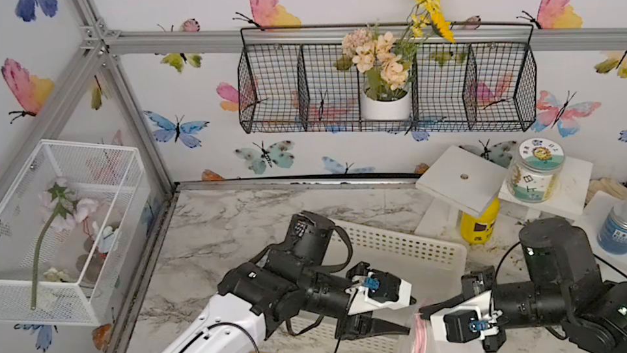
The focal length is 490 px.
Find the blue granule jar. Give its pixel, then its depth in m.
(622, 227), 0.853 m
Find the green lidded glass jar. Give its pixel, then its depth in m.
(533, 178), 0.845 m
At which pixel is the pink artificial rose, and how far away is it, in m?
(62, 210), 0.760 m
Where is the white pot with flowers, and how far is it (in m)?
(380, 60), 0.825 m
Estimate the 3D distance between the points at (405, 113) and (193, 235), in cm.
57.6
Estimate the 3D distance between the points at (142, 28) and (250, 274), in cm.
65.8
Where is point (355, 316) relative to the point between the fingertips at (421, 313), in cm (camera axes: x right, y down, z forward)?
-8.8, 0.0, -2.4
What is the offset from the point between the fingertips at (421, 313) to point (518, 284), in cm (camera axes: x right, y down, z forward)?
11.2, -4.6, -6.6
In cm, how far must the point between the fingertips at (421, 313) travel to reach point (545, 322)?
16.3
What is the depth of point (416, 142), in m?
1.20
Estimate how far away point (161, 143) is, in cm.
117.3
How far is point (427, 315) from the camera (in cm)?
64.8
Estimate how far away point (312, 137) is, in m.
1.22
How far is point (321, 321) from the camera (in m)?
0.70
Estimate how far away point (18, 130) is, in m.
0.78
